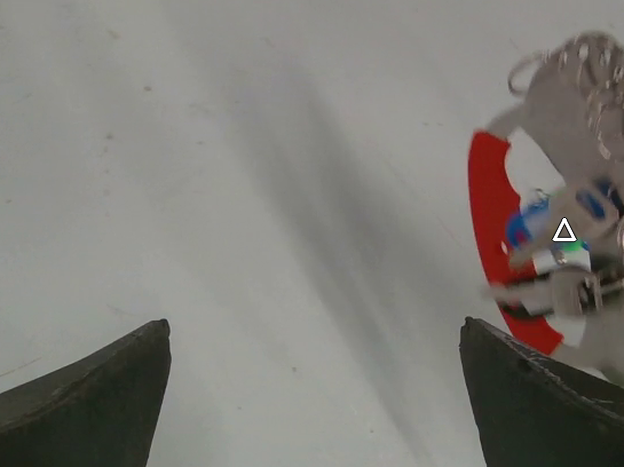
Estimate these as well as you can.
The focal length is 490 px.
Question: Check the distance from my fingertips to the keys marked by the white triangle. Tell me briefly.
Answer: I estimate 126 millimetres.

